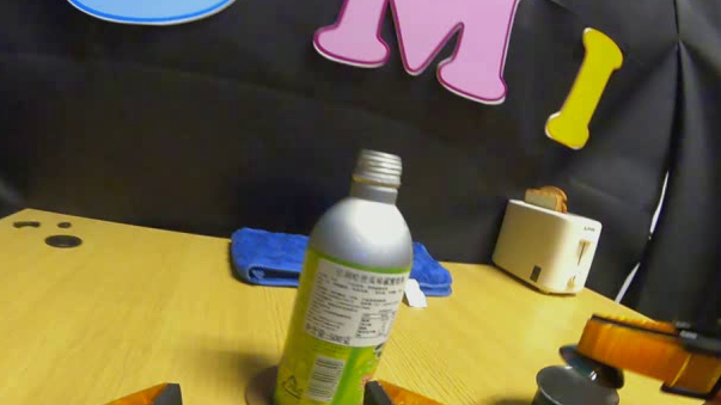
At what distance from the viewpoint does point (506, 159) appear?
68.3 centimetres

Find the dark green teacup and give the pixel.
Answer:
[563, 403]

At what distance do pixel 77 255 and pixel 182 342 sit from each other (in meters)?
0.228

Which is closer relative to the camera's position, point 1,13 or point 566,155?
point 1,13

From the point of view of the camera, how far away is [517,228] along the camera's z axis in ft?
2.315

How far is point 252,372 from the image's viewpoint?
0.924ft

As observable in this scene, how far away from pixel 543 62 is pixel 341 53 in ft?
1.353

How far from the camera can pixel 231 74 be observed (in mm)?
474

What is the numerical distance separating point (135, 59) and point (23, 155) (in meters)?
0.246

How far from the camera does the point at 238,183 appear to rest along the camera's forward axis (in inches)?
21.04

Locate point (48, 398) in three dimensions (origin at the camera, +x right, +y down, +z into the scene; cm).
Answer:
(-20.4, 15.8, 16.3)

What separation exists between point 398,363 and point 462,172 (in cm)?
41.8

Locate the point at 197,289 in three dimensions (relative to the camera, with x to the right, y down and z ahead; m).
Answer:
(-0.182, 0.115, 0.397)

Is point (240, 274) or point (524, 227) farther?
point (524, 227)

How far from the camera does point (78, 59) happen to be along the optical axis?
38.8cm

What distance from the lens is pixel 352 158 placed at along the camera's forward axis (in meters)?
0.582

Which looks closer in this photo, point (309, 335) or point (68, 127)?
point (309, 335)

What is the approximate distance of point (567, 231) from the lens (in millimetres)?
615
